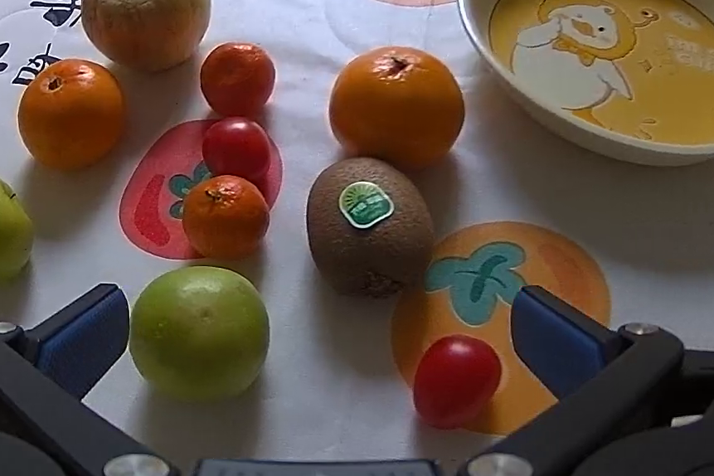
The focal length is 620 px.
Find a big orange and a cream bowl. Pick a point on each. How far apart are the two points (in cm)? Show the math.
Big orange: at (396, 107), depth ≈ 26.1 cm
Cream bowl: at (473, 1), depth ≈ 32.3 cm
Offset in the image plane ≈ 8.1 cm
Depth offset = 32.3 - 26.1 = 6.2 cm
Straight-line distance = √(offset in the image plane² + depth offset²) = √(8.1² + 6.2²) = 10.2 cm
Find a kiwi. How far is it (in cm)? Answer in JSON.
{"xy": [370, 225], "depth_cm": 22.9}
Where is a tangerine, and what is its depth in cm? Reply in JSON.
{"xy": [226, 216], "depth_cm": 24.9}
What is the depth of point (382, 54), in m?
0.276
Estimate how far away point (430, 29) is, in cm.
35.4
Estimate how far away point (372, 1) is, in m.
0.377
